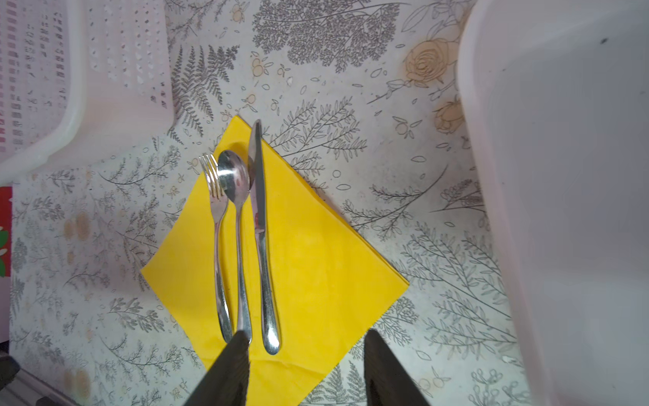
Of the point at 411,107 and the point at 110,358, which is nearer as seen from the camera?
the point at 411,107

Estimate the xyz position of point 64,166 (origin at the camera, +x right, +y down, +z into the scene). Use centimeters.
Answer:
(-31.5, -4.1, 29.0)

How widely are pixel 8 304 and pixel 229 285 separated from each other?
56.9cm

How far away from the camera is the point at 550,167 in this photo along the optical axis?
0.155m

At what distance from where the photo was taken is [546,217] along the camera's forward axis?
0.156 m

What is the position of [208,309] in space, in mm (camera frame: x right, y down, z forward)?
(-115, 97, 248)

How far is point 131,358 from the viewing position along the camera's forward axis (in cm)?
29.7

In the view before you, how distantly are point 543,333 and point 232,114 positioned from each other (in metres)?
0.273

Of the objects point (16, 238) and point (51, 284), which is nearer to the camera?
point (51, 284)

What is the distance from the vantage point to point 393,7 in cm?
18.8

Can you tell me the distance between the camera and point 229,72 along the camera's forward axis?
24.4 cm

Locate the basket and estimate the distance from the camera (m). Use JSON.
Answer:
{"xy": [20, 73], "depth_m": 0.299}

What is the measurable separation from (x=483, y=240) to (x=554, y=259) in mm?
34

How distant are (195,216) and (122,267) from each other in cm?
14.2

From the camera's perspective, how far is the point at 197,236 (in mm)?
255

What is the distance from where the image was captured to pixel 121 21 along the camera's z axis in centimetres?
20.9

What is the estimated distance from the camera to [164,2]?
0.912 ft

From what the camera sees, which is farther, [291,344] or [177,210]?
[177,210]
